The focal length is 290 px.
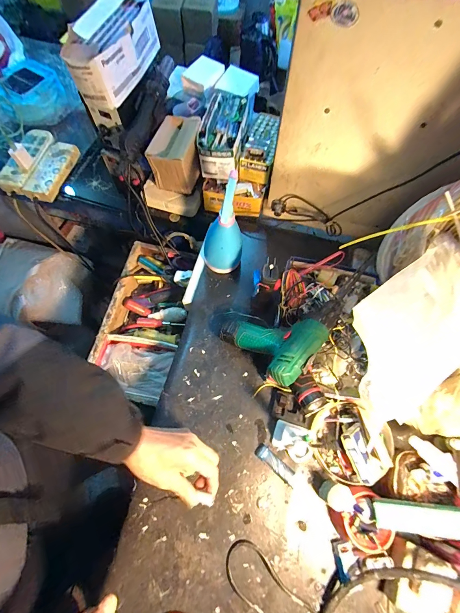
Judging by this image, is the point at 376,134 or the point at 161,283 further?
the point at 161,283

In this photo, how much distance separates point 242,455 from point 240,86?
84.3 centimetres

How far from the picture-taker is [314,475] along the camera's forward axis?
51.3 cm

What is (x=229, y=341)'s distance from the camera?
561mm

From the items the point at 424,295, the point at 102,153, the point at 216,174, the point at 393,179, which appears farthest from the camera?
the point at 102,153

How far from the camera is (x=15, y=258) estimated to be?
1.03 meters

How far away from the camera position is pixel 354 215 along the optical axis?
677mm

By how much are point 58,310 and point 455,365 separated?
1003mm

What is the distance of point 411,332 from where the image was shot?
0.36m

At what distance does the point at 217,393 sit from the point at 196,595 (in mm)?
300

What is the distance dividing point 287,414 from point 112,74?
709 millimetres

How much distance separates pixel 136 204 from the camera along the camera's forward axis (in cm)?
71.1

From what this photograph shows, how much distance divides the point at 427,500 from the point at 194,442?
1.229ft

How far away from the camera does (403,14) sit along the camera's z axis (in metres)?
0.36

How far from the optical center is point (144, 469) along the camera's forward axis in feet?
1.27

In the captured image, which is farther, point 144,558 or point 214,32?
point 214,32

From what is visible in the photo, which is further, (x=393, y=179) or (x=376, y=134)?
(x=393, y=179)

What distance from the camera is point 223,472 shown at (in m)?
0.51

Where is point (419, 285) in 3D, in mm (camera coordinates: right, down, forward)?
(227, -25, 353)

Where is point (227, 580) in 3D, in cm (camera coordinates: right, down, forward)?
(-0.3, 42.7, 45.6)

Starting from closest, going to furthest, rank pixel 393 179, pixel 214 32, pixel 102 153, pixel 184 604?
pixel 184 604, pixel 393 179, pixel 102 153, pixel 214 32

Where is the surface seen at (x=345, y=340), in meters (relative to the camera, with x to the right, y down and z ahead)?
(0.210, 0.061, 0.537)

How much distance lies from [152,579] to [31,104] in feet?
3.73
